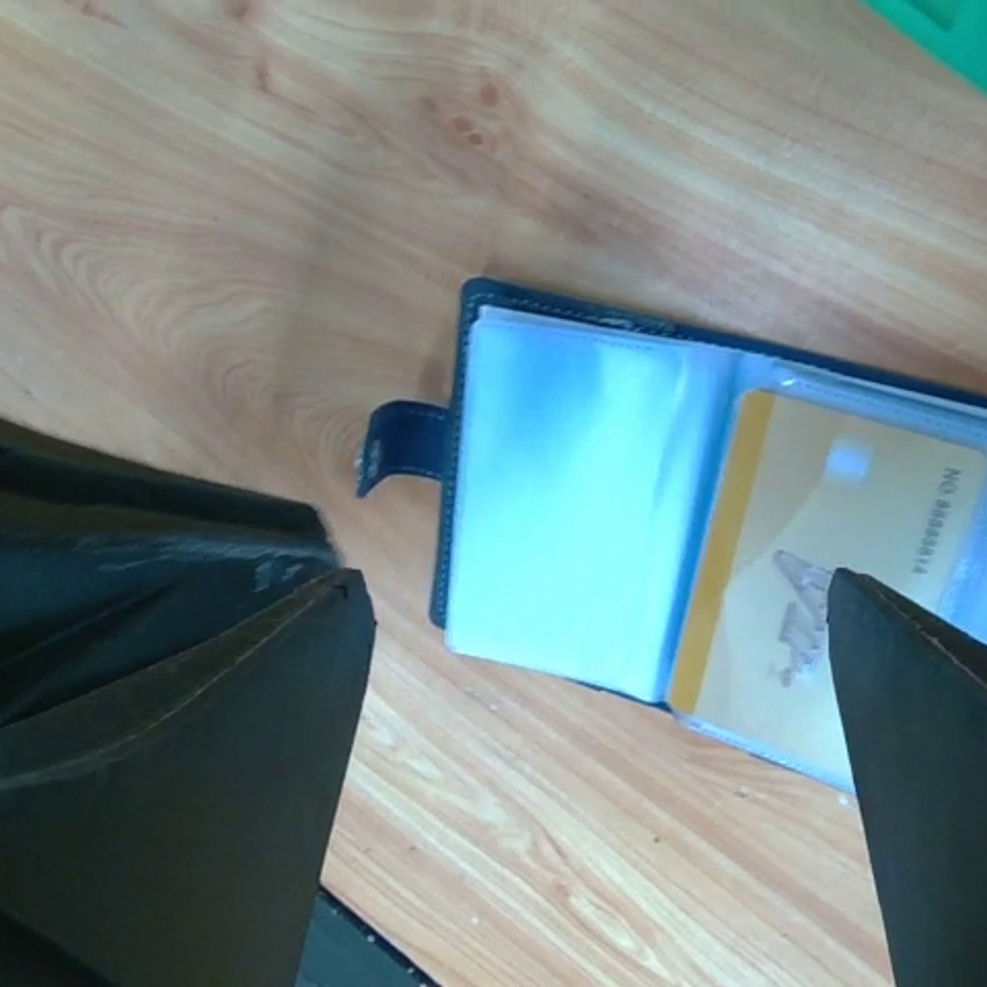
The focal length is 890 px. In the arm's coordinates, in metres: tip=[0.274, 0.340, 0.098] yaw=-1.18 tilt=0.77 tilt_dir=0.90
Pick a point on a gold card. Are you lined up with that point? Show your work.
Gold card: pixel (846, 494)
Spot straight below the gripper: (704, 504)
Gap right in the image ~ 0.034 m
Gap up in the image ~ 0.006 m
Image right, in the arm's axes = (cos(yaw), sin(yaw)) = (cos(-1.18), sin(-1.18)) = (0.381, -0.925)
Image up, in the arm's axes = (-sin(yaw), cos(yaw)) = (0.925, 0.381)
Move = gap right * image right + gap up * image up = 0.034 * (0.381, -0.925) + 0.006 * (0.925, 0.381) = (0.019, -0.029) m
Target = tip + move = (0.274, 0.340) + (0.019, -0.029) = (0.293, 0.311) m
Length of the move = sqrt(0.019**2 + (-0.029)**2) = 0.035 m
Lined up (within 0.02 m)? 0.035 >= 0.02, so no
